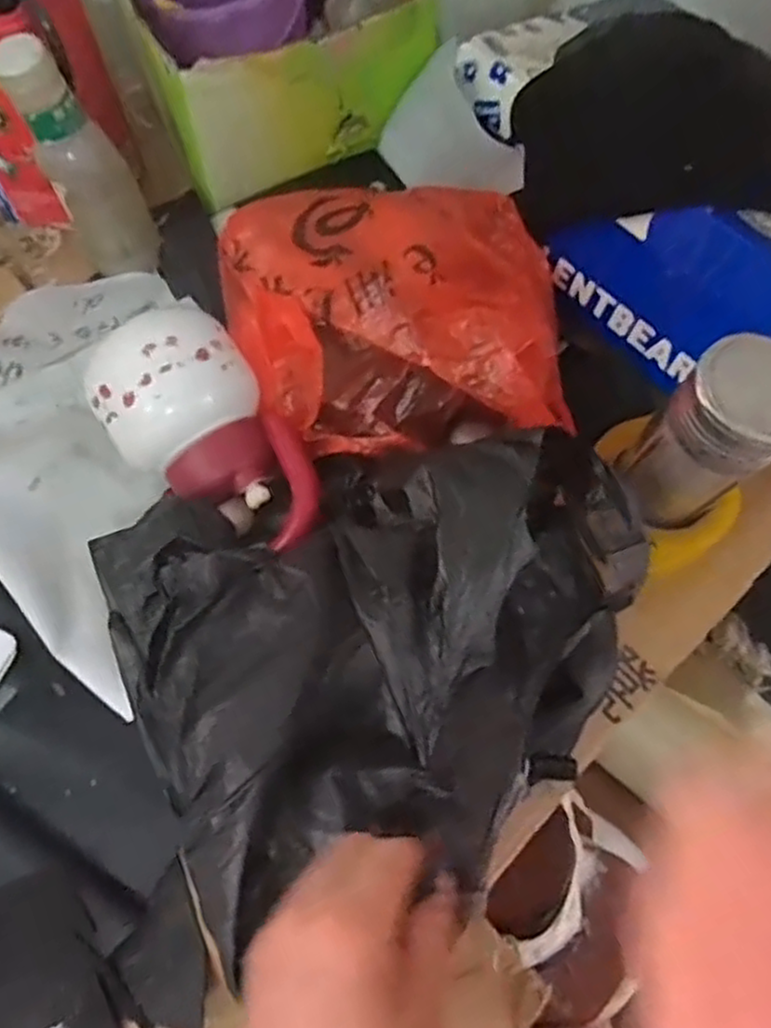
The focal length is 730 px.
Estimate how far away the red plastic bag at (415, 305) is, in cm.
54.8
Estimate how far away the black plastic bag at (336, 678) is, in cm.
43.2
